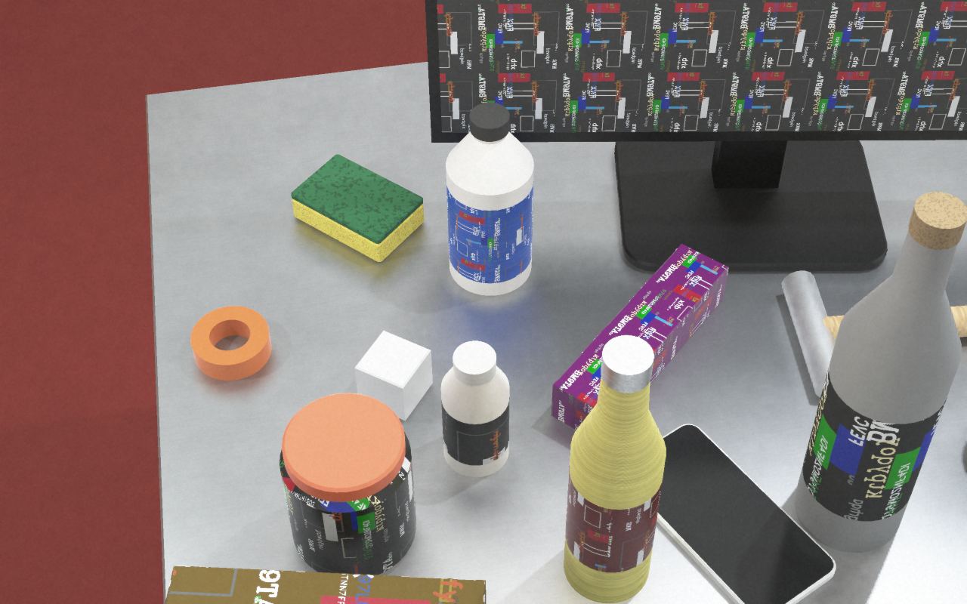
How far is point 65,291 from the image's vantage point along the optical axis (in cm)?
203.1

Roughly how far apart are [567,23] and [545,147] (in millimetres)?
208

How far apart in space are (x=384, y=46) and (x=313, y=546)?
1.51m

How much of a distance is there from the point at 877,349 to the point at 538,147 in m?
0.49

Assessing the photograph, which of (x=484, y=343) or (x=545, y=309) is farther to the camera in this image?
(x=545, y=309)

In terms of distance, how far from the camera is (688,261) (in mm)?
1168

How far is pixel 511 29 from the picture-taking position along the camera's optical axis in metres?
1.13

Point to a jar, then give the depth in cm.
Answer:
(348,485), 94.2 cm

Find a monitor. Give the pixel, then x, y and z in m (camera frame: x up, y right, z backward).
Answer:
[721,96], at (0.165, 0.190, -1.175)

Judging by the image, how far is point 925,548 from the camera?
3.395 ft

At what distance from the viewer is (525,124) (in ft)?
3.93

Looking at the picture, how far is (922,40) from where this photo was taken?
1.13m

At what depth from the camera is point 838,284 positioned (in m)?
1.20

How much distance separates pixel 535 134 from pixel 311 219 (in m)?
0.20

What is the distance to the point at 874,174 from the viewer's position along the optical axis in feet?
4.23

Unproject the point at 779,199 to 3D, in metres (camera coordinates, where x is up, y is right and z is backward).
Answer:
(0.088, 0.253, -1.255)

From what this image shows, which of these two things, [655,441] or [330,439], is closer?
[655,441]

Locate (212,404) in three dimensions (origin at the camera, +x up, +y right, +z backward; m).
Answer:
(-0.078, -0.208, -1.125)
